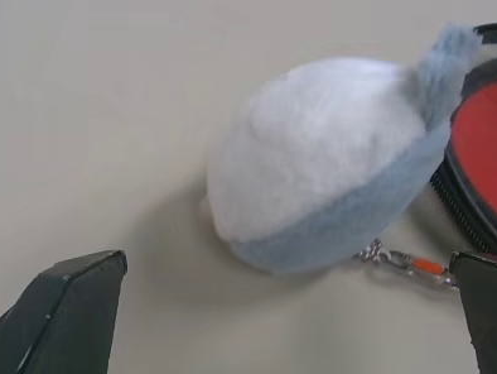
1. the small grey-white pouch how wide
Roughly 55 mm
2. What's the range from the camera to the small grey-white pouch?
Roughly 138 mm
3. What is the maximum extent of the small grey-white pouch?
Roughly 91 mm
